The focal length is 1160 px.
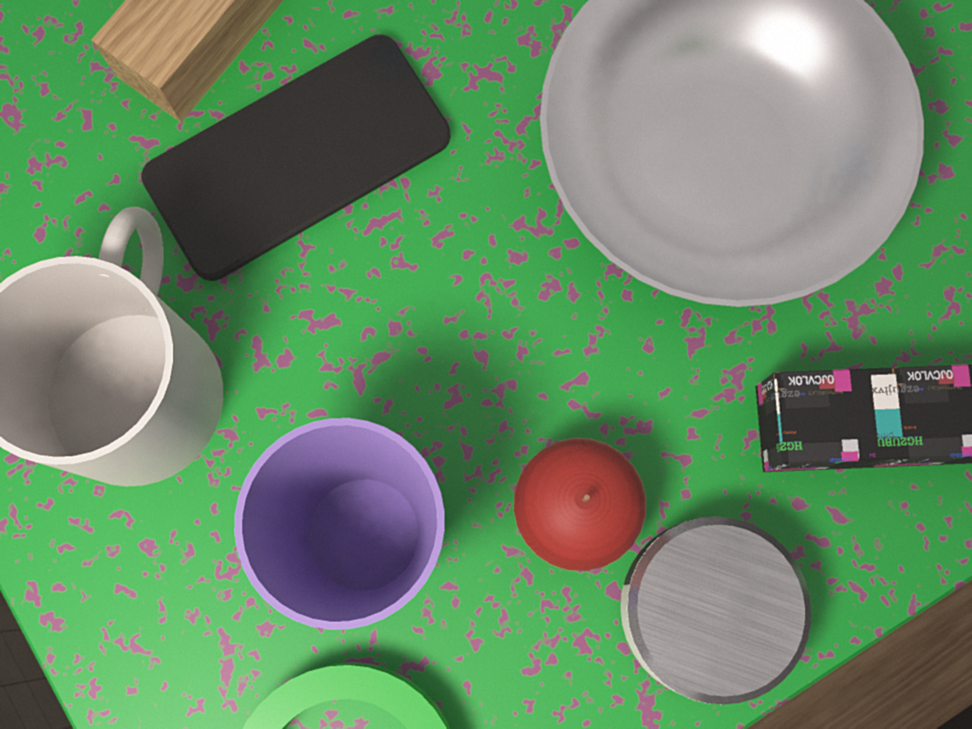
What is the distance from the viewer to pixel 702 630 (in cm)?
53.0

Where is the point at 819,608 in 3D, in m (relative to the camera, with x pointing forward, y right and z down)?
(0.567, 0.163, 0.119)

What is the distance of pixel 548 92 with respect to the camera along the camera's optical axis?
22.47 inches

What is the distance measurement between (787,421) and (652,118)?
0.18 metres

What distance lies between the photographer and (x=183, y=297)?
59.6 centimetres

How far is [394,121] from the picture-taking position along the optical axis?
0.61m

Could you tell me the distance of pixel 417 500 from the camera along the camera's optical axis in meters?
0.54

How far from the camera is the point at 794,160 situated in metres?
0.61

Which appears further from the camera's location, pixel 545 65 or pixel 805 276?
pixel 545 65

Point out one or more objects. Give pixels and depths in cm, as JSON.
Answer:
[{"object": "bowl", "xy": [733, 140], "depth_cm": 61.0}, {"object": "phone", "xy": [295, 157], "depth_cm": 60.2}]

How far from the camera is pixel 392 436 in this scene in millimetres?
479

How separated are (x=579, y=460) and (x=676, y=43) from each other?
0.778 feet

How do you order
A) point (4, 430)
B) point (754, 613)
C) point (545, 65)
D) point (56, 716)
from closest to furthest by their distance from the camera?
point (4, 430) → point (754, 613) → point (545, 65) → point (56, 716)

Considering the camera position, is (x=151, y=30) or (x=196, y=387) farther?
(x=151, y=30)

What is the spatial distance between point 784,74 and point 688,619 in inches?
11.39

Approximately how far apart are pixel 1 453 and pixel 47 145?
0.16 meters

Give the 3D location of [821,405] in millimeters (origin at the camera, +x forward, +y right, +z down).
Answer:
(546, 158, 19)

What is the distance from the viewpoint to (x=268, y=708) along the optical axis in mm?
533
